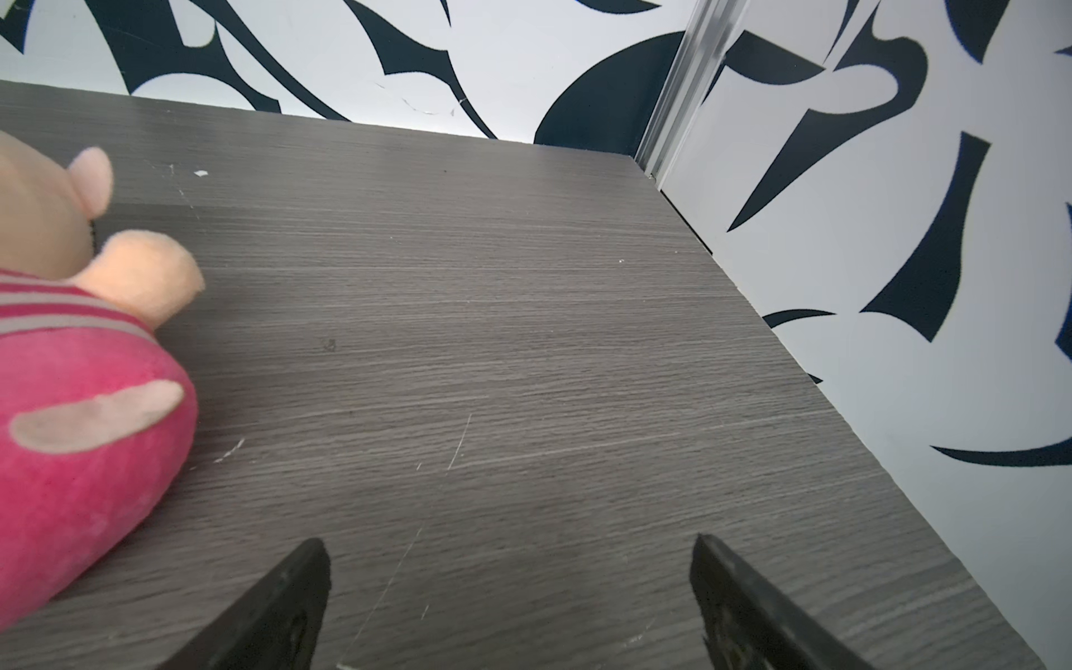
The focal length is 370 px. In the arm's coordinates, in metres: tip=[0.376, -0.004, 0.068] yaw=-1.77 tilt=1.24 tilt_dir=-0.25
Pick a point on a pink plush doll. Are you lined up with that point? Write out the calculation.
Pink plush doll: at (76, 417)
Going straight down, the gripper lands at: (483, 607)
Offset right in the image ≈ -0.110 m
Offset up in the image ≈ 0.023 m
Image right, in the arm's axes = (cos(yaw), sin(yaw)) = (cos(-1.77), sin(-1.77)) = (-0.198, -0.980)
Image up, in the arm's axes = (-sin(yaw), cos(yaw)) = (0.980, -0.198)
Move = offset right × image right + offset up × image up = -0.110 × (-0.198, -0.980) + 0.023 × (0.980, -0.198) = (0.044, 0.103) m
Target = tip + move = (0.376, -0.004) + (0.044, 0.103) = (0.420, 0.099) m
Length of the move = √(0.044² + 0.103²) = 0.112 m
Lined up (within 0.02 m)? 0.112 ≥ 0.02, so no
